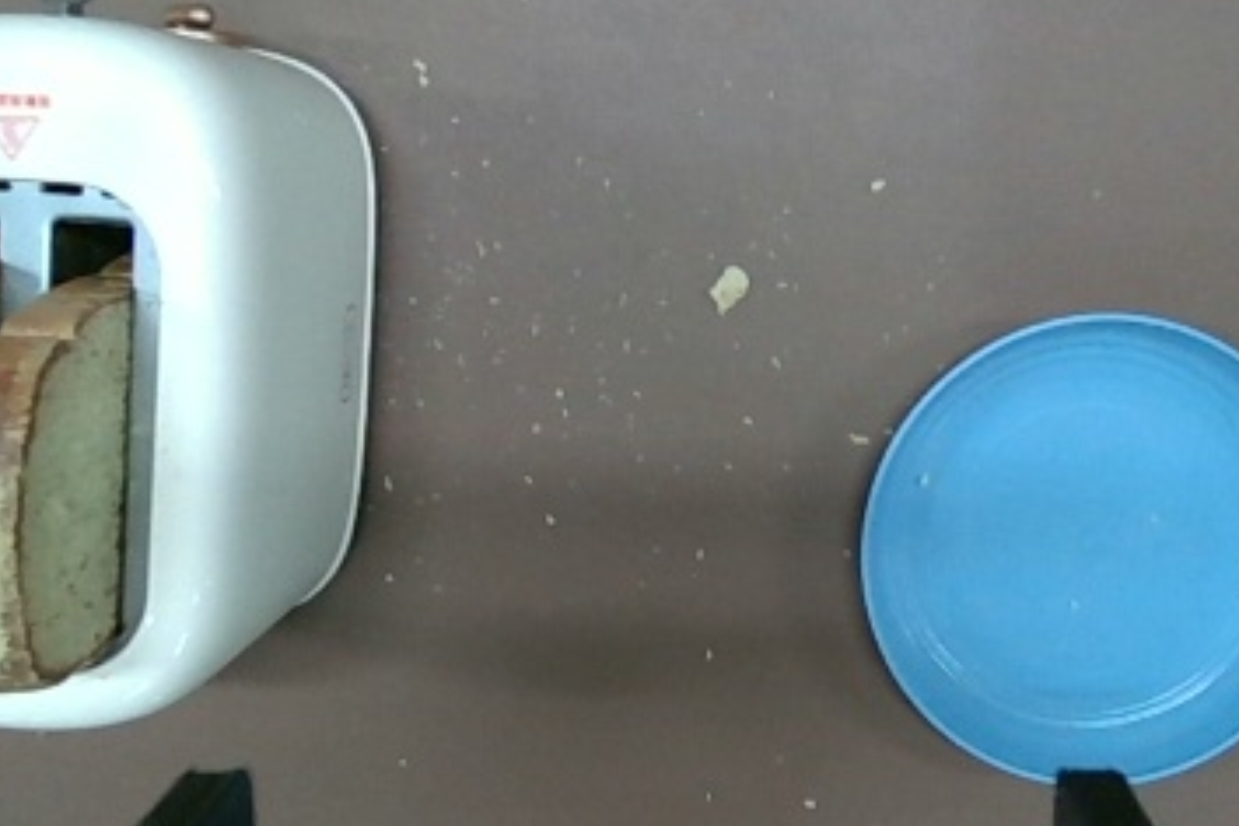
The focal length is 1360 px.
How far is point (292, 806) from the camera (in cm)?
58.2
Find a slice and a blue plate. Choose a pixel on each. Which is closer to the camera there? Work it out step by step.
Slice: at (36, 460), depth: about 34.8 cm
Blue plate: at (1100, 523), depth: about 57.1 cm
Comparison: 34.8 < 57.1
Closer: slice
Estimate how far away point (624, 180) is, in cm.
56.5
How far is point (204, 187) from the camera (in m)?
0.408
